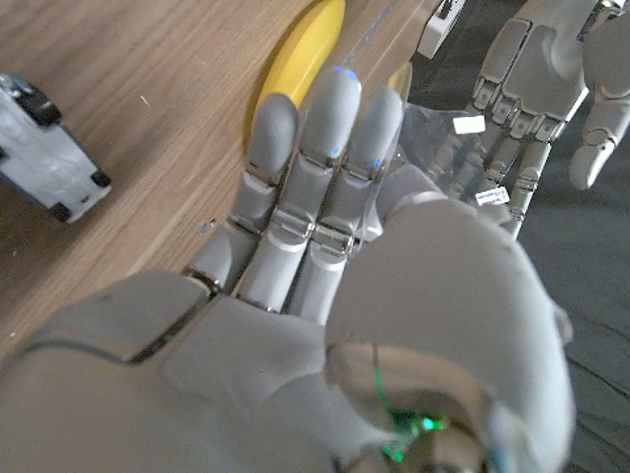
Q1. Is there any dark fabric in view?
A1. Yes, on the right side.

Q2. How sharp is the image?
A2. Somewhat soft and grainy.

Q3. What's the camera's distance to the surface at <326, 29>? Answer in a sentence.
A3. In this image, the depth of the surface at <326, 29> is roughly 26 cm.

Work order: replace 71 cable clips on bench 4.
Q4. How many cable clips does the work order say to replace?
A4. The work order says to replace 71 cable clips.

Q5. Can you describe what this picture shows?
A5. A grey robotic hand reaches over a wooden surface with a yellow banana and an upturned toy car nearby, while another robotic hand is visible over dark fabric.

